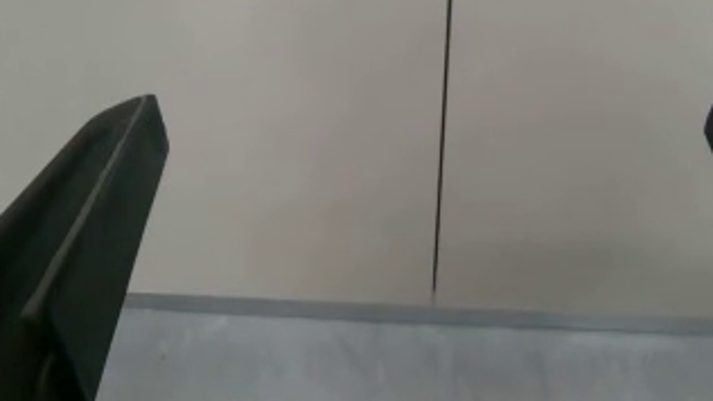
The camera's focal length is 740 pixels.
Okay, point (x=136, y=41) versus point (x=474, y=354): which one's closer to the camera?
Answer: point (x=136, y=41)
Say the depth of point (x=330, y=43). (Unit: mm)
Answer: 500
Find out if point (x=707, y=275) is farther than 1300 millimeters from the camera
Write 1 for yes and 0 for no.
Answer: 0
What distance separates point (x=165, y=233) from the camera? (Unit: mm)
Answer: 661
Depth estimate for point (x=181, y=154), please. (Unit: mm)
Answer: 587
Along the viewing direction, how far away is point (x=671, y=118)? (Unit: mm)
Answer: 529
